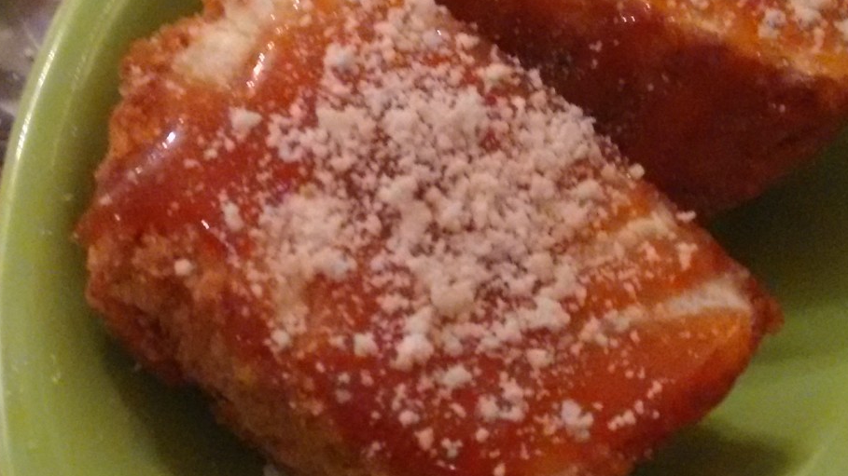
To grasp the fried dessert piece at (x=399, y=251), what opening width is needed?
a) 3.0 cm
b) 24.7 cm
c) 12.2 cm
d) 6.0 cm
d

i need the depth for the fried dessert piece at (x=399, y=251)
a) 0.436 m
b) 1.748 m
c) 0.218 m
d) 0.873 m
c

